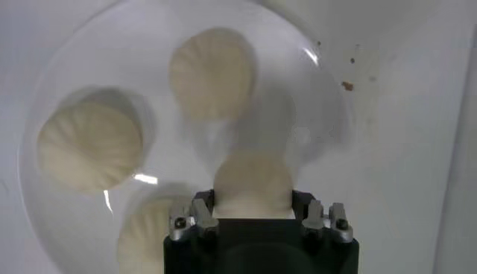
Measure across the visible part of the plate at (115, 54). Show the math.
True size ≈ 34.9 cm
Edges: (22, 190), (302, 36)
Size in the image = sqrt((302 - 22)^2 + (190 - 36)^2) = 320 px
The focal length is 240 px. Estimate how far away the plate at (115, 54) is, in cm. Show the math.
Distance from the camera = focal length * true size / size in the image = 240 * 34.9 / 320 = 26.2 cm
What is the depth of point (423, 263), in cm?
31.9
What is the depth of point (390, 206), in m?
0.31
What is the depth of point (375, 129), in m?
0.30
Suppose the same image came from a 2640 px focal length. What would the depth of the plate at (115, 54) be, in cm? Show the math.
Distance from the camera = focal length * true size / size in the image = 2640 * 34.9 / 320 = 287.9 cm
